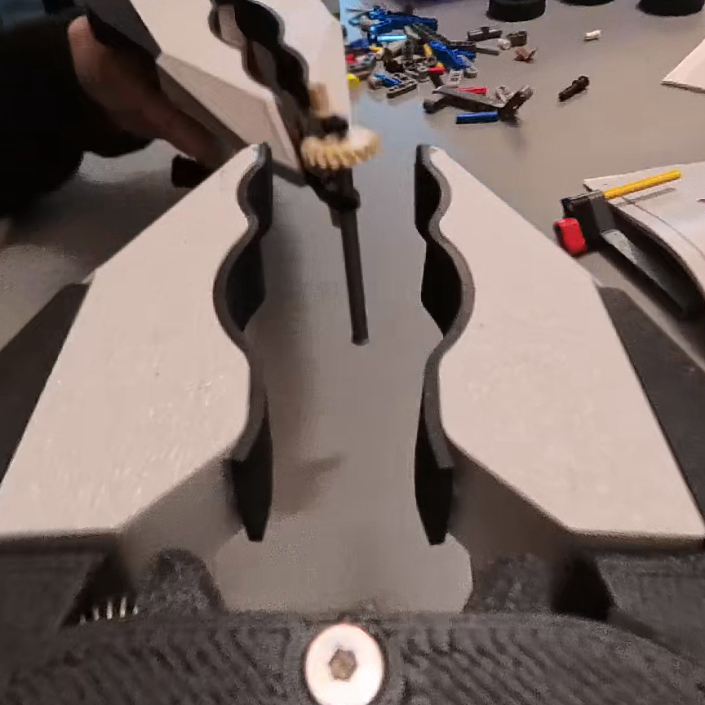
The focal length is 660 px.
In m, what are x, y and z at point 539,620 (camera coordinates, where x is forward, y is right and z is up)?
(0.058, 0.015, -0.020)

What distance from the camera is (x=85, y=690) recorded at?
5.5 cm

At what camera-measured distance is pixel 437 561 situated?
0.20 metres

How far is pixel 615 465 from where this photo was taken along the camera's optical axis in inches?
2.88

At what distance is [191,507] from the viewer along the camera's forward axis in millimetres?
73

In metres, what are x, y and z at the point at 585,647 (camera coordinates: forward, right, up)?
(0.057, 0.018, -0.022)

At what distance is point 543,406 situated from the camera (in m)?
0.08

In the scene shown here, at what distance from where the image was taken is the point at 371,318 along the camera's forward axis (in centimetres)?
26.6

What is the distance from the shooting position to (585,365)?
3.27 inches

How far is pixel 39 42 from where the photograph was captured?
0.29m

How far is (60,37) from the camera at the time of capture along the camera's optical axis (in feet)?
0.95
